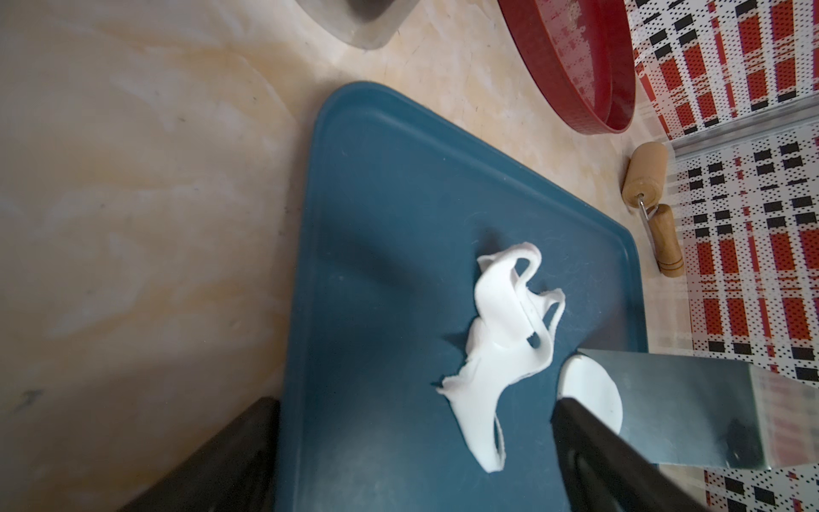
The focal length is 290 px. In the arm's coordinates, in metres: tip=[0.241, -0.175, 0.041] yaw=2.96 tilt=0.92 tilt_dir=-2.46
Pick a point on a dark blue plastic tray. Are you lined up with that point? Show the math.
Dark blue plastic tray: at (419, 199)
Spot straight below the gripper: (372, 397)
Gap right in the picture ≈ 0.024 m
Gap up in the picture ≈ 0.082 m
Picture right, in the arm's axes = (cos(yaw), sin(yaw)) = (cos(2.96), sin(2.96)) = (-0.984, 0.181)
Picture up, in the arm's axes = (-sin(yaw), cos(yaw)) = (-0.181, -0.984)
Move = gap right · picture right + gap up · picture up = 0.024 · (-0.984, 0.181) + 0.082 · (-0.181, -0.984) = (-0.038, -0.076) m
Goal = tip + move = (0.241, -0.175) + (-0.038, -0.076) = (0.203, -0.251) m
Length of the move = √((-0.038)² + (-0.076)²) = 0.085 m
Lined up (within 0.02 m)? 0.085 ≥ 0.02, so no
